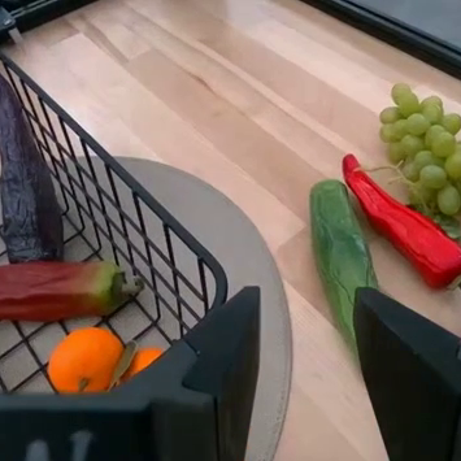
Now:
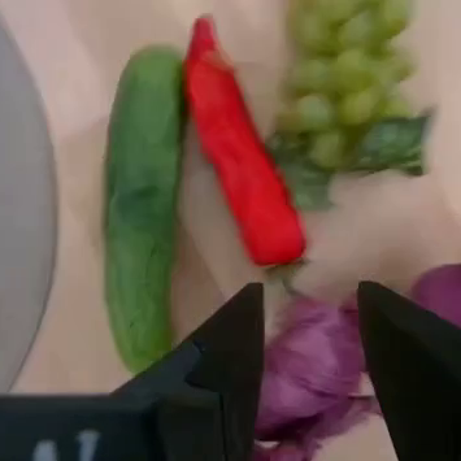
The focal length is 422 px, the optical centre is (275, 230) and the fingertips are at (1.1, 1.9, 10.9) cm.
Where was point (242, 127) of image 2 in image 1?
[392, 201]
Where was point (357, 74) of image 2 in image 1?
[448, 144]
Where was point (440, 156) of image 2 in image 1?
out of view
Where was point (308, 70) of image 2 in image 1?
[416, 160]
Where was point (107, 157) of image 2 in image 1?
[311, 247]
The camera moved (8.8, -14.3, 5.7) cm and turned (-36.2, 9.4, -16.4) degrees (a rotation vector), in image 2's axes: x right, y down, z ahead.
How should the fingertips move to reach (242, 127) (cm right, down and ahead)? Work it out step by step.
Same point in image 1: (392, 201)
Lens distortion: small
With the camera's turn undone = (392, 201) rotated by (36.2, -9.4, 16.4) degrees = (388, -75)
Disparity in y = -75 − 127 = -202 px
Pixels from centre = -75 − 230 = -305 px
Depth = (focal length × move down − pixels from centre × move ahead) ÷ disparity = (422 × (-14.3) − (-305) × 5.7) ÷ (-202) = (-6034.6 − (-1738.5)) ÷ (-202) = -4296.1 ÷ (-202) = 21.3 cm
Right of the camera = (x − centre x) × depth ÷ focal length = (242 − 275) × 21.3 ÷ 422 = -1.7 cm
Down from the camera = (y − centre y) × depth ÷ focal length = (127 − 230) × 21.3 ÷ 422 = -5.2 cm
Offset = (right, down, depth) − fingertips = (-1.7, -5.2, 21.3) − (1.1, 1.9, 10.9) = (-2.8, -7.1, 10.4) cm
Is that point where the fingertips would close? no
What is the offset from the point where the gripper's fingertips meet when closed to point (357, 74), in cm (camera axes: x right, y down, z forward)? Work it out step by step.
Same point in image 1: (448, 144)
Lens distortion: small
With the camera's turn undone = (448, 144) rotated by (36.2, -9.4, 16.4) degrees = (485, -134)
Disparity in y = -134 − 74 = -208 px
Pixels from centre = -134 − 230 = -364 px
Depth = (focal length × move down − pixels from centre × move ahead) ÷ disparity = (422 × (-14.3) − (-364) × 5.7) ÷ (-208) = (-6034.6 − (-2074.8)) ÷ (-208) = -3959.8 ÷ (-208) = 19.0 cm
Right of the camera = (x − centre x) × depth ÷ focal length = (357 − 275) × 19.0 ÷ 422 = 3.7 cm
Down from the camera = (y − centre y) × depth ÷ focal length = (74 − 230) × 19.0 ÷ 422 = -7.0 cm
Offset = (right, down, depth) − fingertips = (3.7, -7.0, 19.0) − (1.1, 1.9, 10.9) = (2.6, -8.9, 8.1) cm
Is that point where the fingertips would close? no
